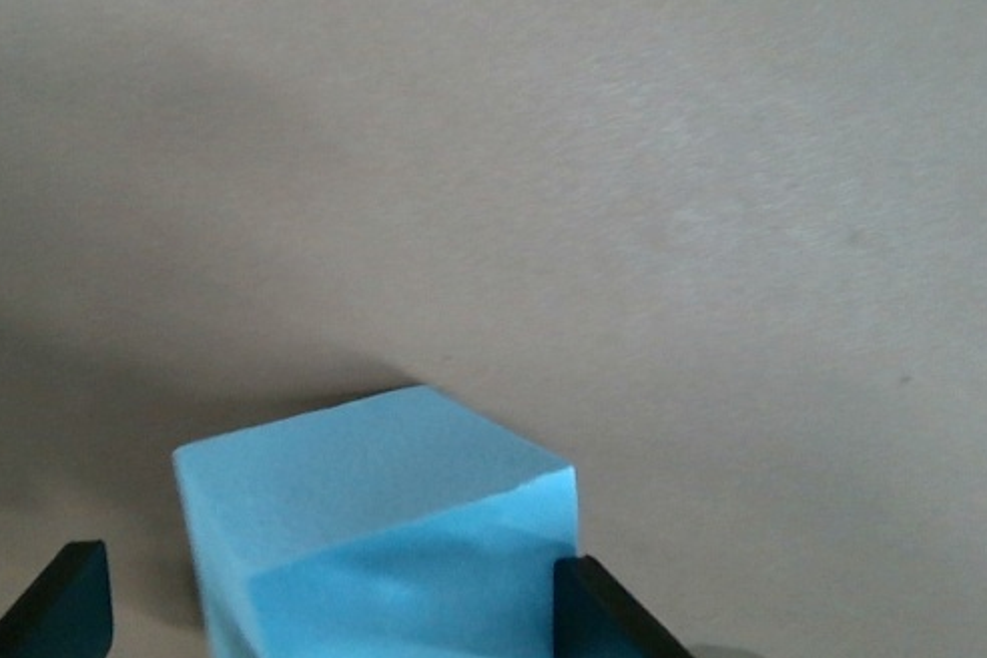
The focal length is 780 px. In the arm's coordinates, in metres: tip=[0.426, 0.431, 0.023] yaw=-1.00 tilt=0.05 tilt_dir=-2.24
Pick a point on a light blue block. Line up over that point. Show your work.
Light blue block: pixel (378, 538)
Spot straight below the gripper: (339, 558)
Offset right in the picture ≈ 0.008 m
Offset up in the picture ≈ 0.022 m
Picture right, in the arm's axes = (cos(yaw), sin(yaw)) = (cos(-1.00), sin(-1.00)) = (0.540, -0.841)
Picture up, in the arm's axes = (-sin(yaw), cos(yaw)) = (0.841, 0.540)
Move = offset right * picture right + offset up * picture up = 0.008 * (0.540, -0.841) + 0.022 * (0.841, 0.540) = (0.023, 0.005) m
Target = tip + move = (0.426, 0.431) + (0.023, 0.005) = (0.449, 0.436) m
Distance to move = sqrt(0.023^2 + 0.005^2) = 0.024 m
Lined up before moving (within 0.02 m)? 0.024 >= 0.02, so no
